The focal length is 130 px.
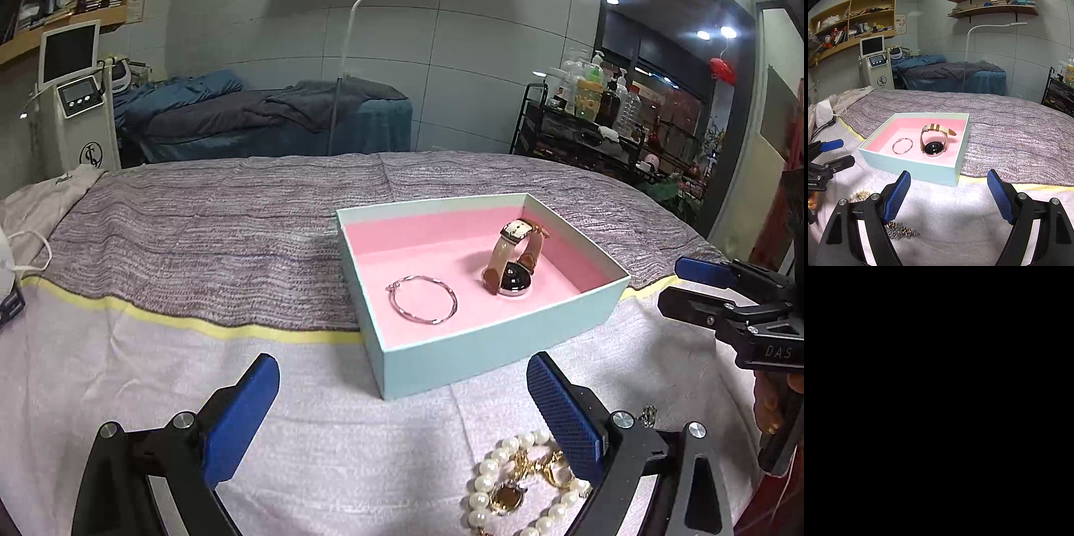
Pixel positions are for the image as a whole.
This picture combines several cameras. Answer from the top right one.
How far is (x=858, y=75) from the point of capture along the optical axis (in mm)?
1549

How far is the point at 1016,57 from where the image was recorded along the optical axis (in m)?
0.98

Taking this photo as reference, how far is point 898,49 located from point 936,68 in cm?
154.3

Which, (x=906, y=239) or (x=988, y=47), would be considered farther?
(x=988, y=47)

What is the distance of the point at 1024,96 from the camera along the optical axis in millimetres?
1106

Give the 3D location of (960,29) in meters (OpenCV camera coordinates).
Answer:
(0.246, -1.525, 1.371)

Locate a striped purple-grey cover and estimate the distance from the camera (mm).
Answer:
[1021, 133], 246 mm

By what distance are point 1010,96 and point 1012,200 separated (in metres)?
1.49

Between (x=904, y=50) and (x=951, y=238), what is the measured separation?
9.777ft

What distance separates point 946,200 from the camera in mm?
159

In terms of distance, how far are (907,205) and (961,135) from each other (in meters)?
0.19

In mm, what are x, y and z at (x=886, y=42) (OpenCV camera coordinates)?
(-1182, -1904, 1953)

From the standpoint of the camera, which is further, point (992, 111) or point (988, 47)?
point (988, 47)

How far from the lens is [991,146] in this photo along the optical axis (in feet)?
0.78

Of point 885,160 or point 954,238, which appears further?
point 885,160

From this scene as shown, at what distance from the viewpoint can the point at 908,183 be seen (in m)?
0.10

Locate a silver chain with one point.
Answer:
[900,231]

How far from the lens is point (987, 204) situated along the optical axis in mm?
142

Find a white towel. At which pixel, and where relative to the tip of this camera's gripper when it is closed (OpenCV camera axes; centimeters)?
(960,215), offset (1.3, 6.5, 0.9)

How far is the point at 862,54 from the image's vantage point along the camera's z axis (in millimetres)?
1164
